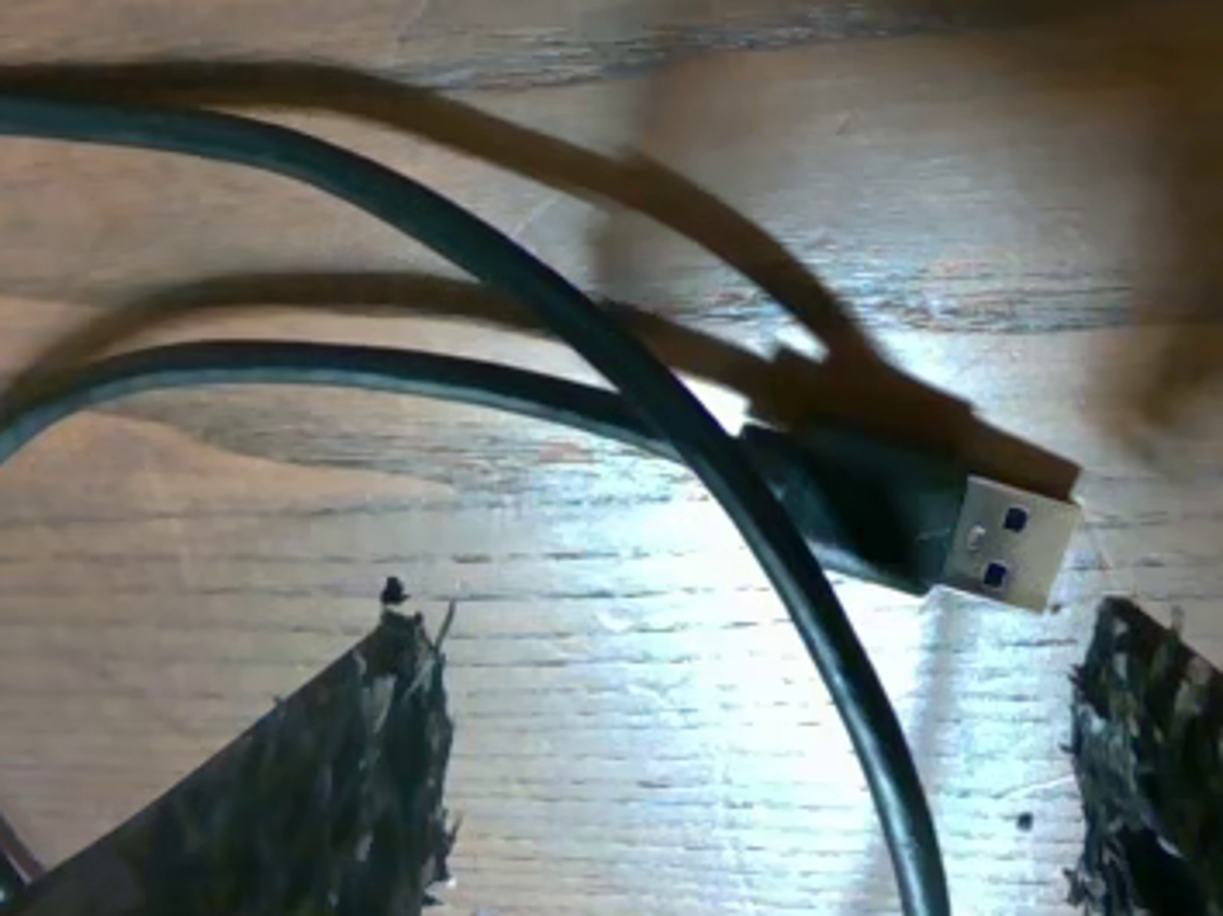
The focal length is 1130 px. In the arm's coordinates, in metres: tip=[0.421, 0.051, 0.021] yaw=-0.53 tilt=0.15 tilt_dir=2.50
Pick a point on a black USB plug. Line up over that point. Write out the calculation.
Black USB plug: at (910, 523)
Where the gripper would land: (771, 585)
Offset right in the image ~ 0.014 m
Offset up in the image ~ 0.004 m
Image right, in the arm's axes = (cos(yaw), sin(yaw)) = (cos(-0.53), sin(-0.53)) = (0.863, -0.506)
Image up, in the arm's axes = (-sin(yaw), cos(yaw)) = (0.506, 0.863)
Move = offset right * image right + offset up * image up = 0.014 * (0.863, -0.506) + 0.004 * (0.506, 0.863) = (0.014, -0.004) m
Target = tip + move = (0.421, 0.051) + (0.014, -0.004) = (0.435, 0.047) m
Length of the move = sqrt(0.014**2 + (-0.004)**2) = 0.015 m
Lined up before moving (within 0.02 m)? 0.015 < 0.02, so yes
